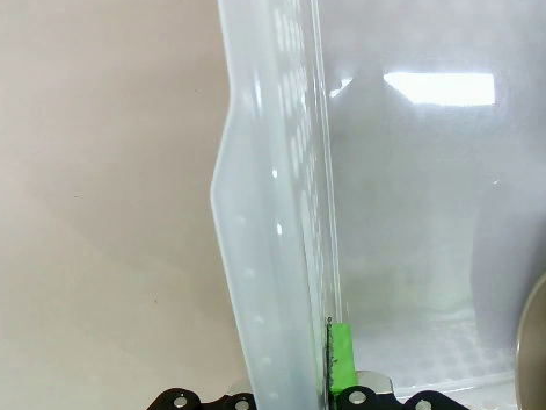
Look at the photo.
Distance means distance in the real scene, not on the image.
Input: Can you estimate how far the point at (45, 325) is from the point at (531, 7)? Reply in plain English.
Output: A string stretched from the point at (531, 7) to the point at (45, 325) would measure 272 mm.
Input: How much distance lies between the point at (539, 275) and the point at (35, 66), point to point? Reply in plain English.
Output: The straight-line distance between the point at (539, 275) and the point at (35, 66) is 250 mm.
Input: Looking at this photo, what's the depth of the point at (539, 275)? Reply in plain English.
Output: The distance between the lens and the point at (539, 275) is 177 mm.
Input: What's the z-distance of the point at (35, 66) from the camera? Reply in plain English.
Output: The camera is separated from the point at (35, 66) by 149 mm.
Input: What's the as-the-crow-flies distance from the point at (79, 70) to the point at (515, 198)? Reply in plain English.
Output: The vector from the point at (79, 70) to the point at (515, 198) has a length of 192 mm.
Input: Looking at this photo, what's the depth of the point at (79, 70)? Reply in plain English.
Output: The z-distance from the camera to the point at (79, 70) is 149 mm.
